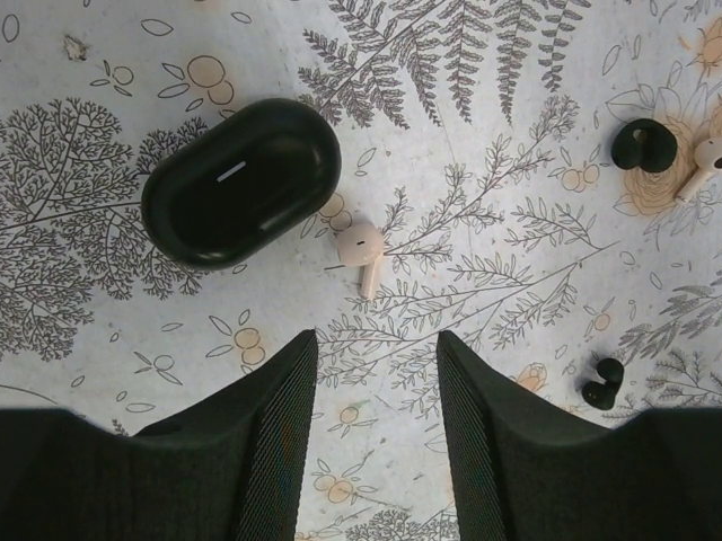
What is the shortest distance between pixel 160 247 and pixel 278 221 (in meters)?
0.037

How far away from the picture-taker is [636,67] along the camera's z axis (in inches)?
7.71

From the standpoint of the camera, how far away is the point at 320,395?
20.7cm

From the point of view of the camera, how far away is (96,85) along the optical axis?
0.501 feet

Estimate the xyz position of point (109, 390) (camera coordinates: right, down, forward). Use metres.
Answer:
(-0.093, 0.045, 0.184)

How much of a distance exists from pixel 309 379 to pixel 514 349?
134 mm

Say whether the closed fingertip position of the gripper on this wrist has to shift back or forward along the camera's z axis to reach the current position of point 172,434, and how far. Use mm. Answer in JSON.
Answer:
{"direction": "back", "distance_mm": 79}

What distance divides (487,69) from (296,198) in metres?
0.090

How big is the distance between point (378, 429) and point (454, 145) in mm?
129

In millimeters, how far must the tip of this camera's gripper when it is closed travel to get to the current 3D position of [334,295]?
49

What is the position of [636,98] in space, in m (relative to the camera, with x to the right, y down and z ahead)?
(0.118, -0.074, 0.200)

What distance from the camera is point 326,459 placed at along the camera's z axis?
21.8 centimetres

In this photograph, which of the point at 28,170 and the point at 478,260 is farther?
the point at 478,260

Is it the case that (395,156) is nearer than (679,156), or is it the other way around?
(395,156)

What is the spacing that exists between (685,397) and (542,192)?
0.551 ft

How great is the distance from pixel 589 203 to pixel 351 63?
121 millimetres

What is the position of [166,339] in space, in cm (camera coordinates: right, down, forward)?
(-7.2, 2.6, 18.3)

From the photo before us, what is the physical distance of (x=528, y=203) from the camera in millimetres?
203

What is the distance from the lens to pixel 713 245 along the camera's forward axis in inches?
9.35

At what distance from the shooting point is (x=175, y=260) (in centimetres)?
15.7

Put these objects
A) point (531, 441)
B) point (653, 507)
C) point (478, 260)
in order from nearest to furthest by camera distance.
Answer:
1. point (653, 507)
2. point (531, 441)
3. point (478, 260)

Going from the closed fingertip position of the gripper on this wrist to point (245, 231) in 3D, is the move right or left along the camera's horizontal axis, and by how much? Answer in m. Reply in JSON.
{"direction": "left", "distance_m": 0.042}

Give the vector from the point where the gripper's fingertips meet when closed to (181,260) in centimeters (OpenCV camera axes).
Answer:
(-6.2, -2.3, 0.8)

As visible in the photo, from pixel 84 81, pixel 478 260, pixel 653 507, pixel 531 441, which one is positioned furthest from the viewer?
pixel 478 260

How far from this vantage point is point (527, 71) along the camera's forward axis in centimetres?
18.5

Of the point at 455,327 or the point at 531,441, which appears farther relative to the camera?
the point at 455,327

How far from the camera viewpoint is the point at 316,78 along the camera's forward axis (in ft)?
0.549
